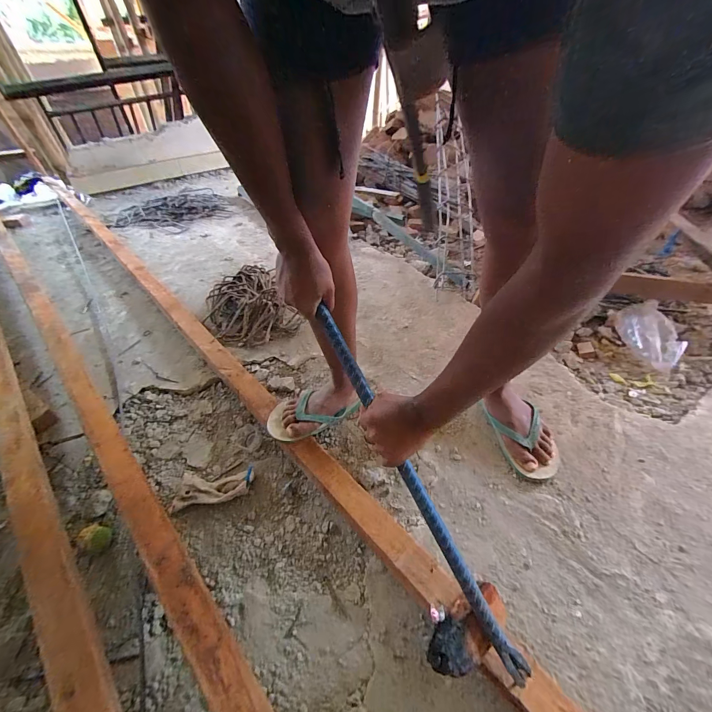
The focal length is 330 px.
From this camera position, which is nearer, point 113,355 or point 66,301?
point 113,355

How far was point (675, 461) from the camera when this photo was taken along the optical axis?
684 millimetres

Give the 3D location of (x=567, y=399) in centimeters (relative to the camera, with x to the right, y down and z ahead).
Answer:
(52.6, 10.9, 81.6)

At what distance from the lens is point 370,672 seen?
1.607ft

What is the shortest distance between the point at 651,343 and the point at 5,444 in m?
1.63

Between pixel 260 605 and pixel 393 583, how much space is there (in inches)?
9.15

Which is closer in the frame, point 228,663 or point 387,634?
point 228,663

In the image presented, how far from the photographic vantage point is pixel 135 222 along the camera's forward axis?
1.74 metres

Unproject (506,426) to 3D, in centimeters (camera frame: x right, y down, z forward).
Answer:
(32.4, 15.3, 70.7)

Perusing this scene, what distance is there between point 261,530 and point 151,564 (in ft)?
0.64

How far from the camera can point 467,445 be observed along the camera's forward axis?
74.1 cm

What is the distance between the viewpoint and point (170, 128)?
2.16 m

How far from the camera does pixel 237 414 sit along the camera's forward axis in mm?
871

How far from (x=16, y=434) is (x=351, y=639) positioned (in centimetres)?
81.7

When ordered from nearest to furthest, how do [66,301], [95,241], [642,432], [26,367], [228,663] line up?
[228,663] < [642,432] < [26,367] < [66,301] < [95,241]

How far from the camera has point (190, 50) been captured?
32.1 centimetres

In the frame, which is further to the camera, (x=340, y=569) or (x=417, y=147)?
(x=417, y=147)

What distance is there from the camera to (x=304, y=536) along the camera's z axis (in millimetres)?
646

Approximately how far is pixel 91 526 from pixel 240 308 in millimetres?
663

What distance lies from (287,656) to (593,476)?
65.4cm

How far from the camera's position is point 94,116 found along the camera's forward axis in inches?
78.33

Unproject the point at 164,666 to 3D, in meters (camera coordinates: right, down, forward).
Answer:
(-0.311, 0.505, 0.533)

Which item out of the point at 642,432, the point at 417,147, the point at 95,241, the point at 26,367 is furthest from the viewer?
the point at 417,147
